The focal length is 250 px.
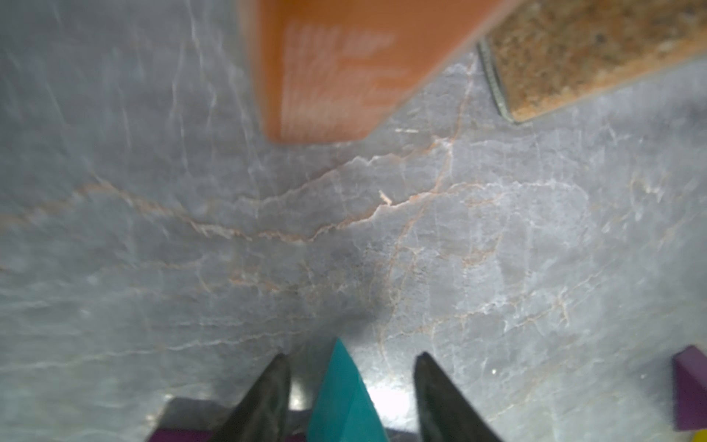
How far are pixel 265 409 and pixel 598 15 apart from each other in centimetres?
15.5

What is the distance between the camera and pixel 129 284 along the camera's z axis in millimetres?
84

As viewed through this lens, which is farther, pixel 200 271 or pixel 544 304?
pixel 544 304

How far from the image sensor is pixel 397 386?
116 mm

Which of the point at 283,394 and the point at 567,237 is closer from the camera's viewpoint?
the point at 283,394

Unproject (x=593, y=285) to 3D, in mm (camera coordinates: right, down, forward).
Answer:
(151, 36, 154)

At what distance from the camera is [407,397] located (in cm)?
11.8

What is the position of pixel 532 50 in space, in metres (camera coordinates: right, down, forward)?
(0.074, -0.067, 0.101)

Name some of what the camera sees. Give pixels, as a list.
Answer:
- teal triangle [341, 398]
- orange jar [344, 68]

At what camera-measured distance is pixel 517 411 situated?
0.139 metres

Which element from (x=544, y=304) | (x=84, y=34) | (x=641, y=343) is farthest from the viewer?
(x=641, y=343)

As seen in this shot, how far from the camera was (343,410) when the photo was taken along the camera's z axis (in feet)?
0.267

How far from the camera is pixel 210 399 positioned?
9.3cm

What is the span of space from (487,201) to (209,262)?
130 mm

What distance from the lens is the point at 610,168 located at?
15.4 centimetres

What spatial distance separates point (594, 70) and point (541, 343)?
130 millimetres

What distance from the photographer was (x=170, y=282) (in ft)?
0.287

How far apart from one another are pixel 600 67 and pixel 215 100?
0.136 metres
